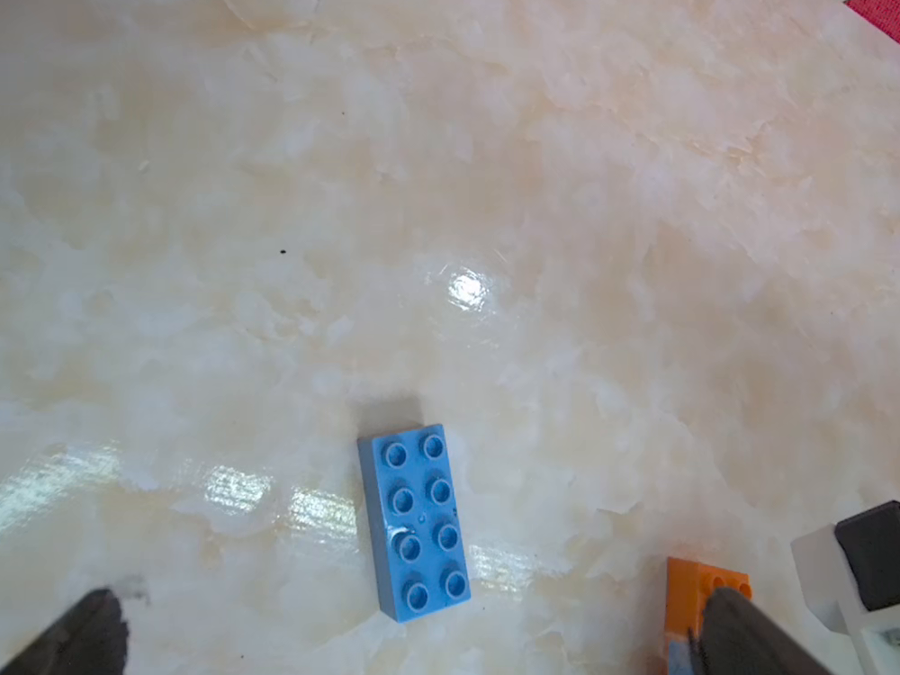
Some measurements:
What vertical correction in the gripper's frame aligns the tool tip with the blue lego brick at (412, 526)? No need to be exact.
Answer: The up/down offset of the blue lego brick at (412, 526) from the tool axis, in the gripper's own frame, is 0.10 metres down.
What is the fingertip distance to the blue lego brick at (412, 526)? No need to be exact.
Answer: About 0.14 metres from the blue lego brick at (412, 526).
